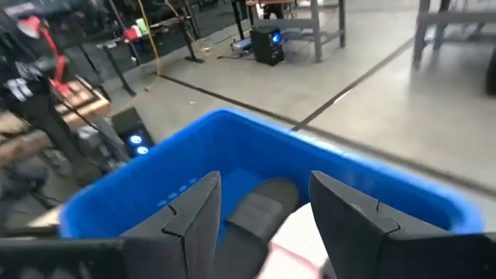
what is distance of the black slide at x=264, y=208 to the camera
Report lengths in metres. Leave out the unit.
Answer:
0.481
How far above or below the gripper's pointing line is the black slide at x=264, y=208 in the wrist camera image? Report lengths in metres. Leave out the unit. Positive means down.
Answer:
0.239
